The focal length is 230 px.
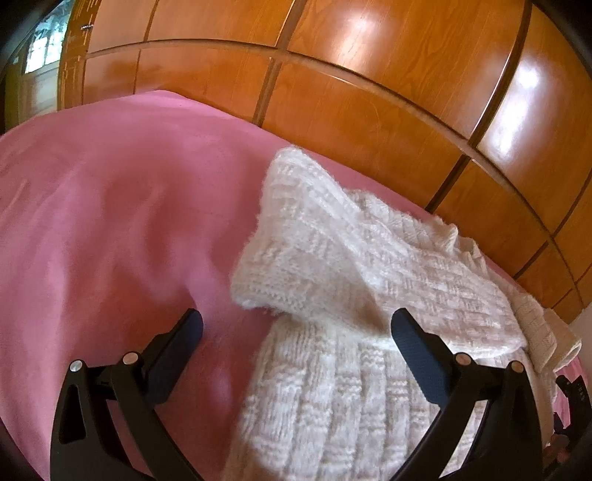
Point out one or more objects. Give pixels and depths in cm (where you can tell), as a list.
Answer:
- white knitted sweater (333, 388)
- pink bedspread (110, 221): 13.9 cm
- glossy wooden wardrobe (370, 92): 32.6 cm
- window (40, 55)

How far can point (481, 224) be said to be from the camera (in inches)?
15.26

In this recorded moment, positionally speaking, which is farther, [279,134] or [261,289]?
[279,134]

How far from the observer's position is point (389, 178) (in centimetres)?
41.4

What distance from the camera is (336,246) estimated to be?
13.9 cm

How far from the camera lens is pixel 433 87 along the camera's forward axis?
0.897ft

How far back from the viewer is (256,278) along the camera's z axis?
0.107m

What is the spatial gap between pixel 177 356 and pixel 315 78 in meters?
0.451

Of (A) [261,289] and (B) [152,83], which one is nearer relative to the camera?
(A) [261,289]

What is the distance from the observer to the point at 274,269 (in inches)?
4.36

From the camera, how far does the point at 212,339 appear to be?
0.385 feet

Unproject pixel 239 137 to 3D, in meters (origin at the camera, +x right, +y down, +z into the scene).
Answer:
(-0.087, -0.169, 0.317)

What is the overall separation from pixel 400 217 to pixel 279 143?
22.8 centimetres

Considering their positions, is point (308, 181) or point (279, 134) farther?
point (279, 134)

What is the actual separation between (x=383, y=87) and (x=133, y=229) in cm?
42.4

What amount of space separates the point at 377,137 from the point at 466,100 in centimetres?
20.1

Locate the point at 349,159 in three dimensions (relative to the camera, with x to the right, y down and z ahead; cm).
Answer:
(10.4, -17.2, 41.8)

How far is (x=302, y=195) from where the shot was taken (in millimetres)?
150
